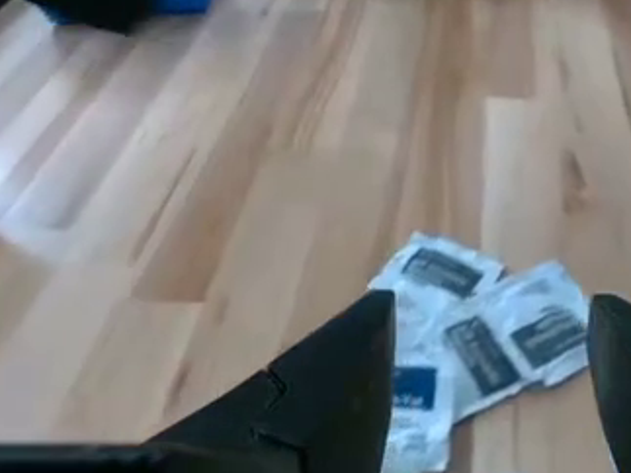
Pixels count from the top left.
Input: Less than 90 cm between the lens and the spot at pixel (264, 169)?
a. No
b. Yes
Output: b
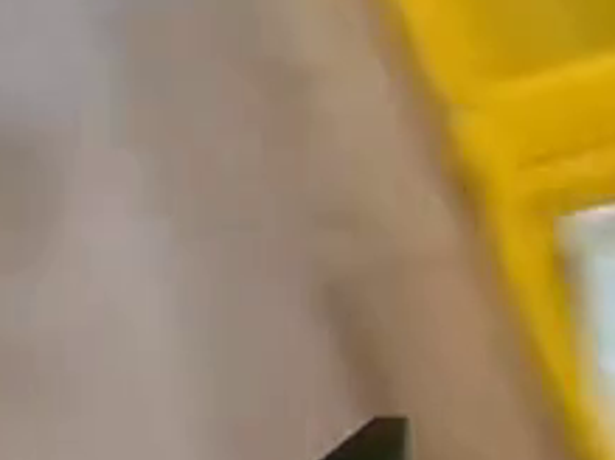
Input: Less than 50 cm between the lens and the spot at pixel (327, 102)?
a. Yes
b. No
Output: a
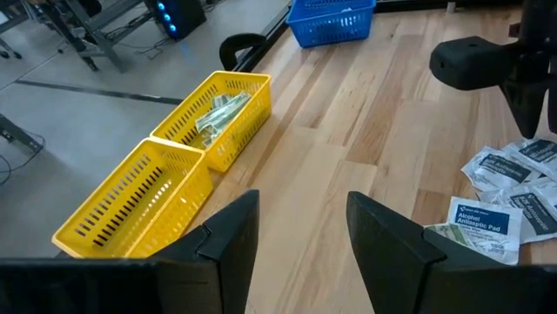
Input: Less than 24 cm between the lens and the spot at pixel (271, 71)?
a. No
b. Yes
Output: a
